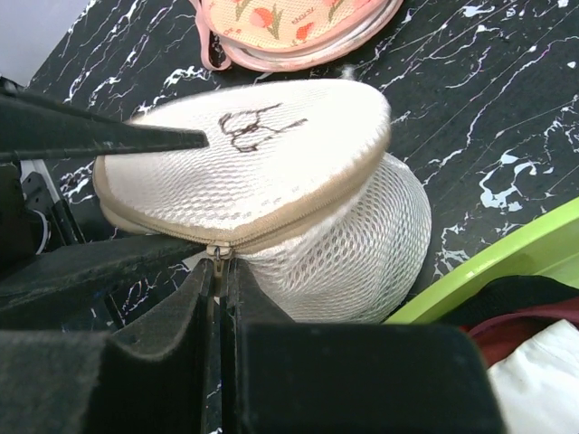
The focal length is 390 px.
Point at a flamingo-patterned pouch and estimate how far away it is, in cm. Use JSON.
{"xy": [280, 35], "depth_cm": 34.3}
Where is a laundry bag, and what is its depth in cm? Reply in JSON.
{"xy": [296, 198], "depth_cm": 14.1}
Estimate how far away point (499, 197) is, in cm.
26.3
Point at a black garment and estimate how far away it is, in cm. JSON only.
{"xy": [514, 293], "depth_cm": 20.8}
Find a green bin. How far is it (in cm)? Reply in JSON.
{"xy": [567, 248], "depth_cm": 21.0}
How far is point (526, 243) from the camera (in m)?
0.184
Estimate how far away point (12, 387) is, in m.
0.031
